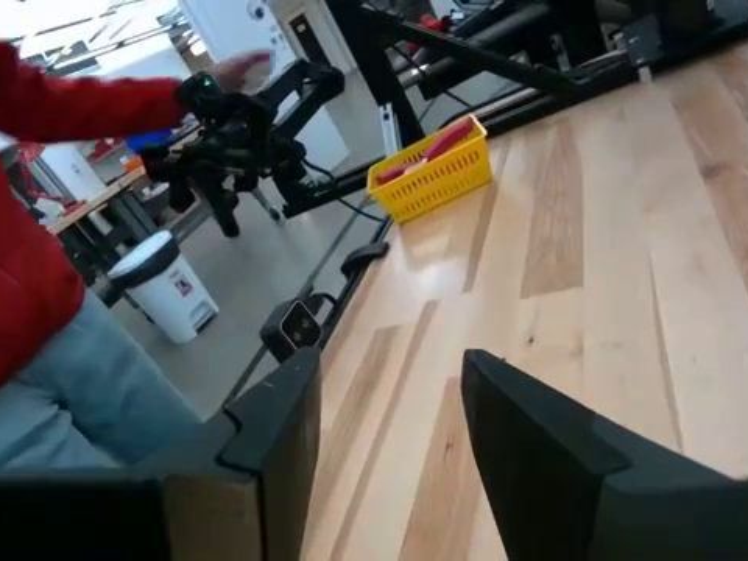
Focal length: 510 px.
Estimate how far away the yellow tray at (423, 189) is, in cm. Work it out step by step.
Real size ≈ 14.2 cm
Opposite edges: (374, 199), (487, 145)
Size in pixels = √((487 − 374)² + (199 − 145)²) = 125 px
Depth = focal length × real size ÷ size in pixels = 510 × 14.2 ÷ 125 = 57.9 cm
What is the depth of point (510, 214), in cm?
50.8
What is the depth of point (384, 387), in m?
0.384
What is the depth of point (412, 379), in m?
0.374
